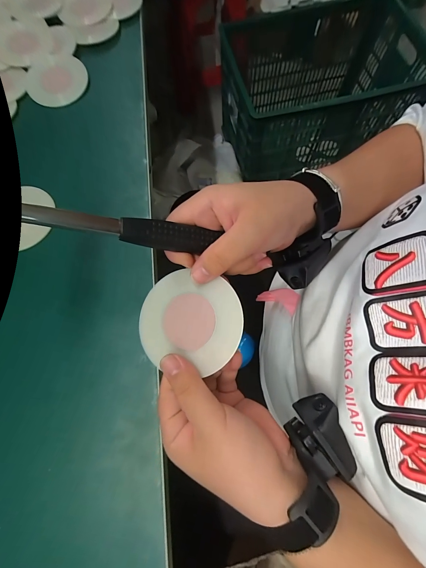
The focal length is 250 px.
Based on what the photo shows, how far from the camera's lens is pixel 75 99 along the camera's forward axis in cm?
37.0

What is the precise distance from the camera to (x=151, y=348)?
8.30 inches

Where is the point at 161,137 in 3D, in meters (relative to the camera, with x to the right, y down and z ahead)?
(-0.264, -0.757, 1.310)

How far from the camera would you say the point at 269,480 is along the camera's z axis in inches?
6.68

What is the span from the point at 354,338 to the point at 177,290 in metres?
0.148

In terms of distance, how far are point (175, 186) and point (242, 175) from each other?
32.2 centimetres

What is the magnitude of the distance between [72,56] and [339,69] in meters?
1.222

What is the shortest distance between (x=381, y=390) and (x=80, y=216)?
0.233 m

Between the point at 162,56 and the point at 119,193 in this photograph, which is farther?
the point at 162,56

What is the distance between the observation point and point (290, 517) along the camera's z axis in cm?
16.5

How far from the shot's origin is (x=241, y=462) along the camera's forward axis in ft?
0.559

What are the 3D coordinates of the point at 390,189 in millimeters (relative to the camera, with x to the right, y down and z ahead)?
(180, -96, 259)

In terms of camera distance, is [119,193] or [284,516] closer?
[284,516]

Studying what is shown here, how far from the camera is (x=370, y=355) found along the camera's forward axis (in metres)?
0.190

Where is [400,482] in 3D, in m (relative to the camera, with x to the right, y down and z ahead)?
(0.112, 0.118, 0.151)

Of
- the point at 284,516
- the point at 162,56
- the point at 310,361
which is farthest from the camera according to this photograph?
the point at 162,56

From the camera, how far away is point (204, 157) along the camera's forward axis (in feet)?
3.330

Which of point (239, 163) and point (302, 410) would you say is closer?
point (302, 410)

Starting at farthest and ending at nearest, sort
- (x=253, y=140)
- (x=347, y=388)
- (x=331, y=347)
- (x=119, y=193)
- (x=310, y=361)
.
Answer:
(x=253, y=140) → (x=119, y=193) → (x=310, y=361) → (x=331, y=347) → (x=347, y=388)

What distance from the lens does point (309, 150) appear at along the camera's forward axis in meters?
0.994

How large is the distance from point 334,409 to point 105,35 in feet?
1.922

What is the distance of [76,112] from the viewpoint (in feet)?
1.221

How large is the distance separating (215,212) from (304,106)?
790 mm
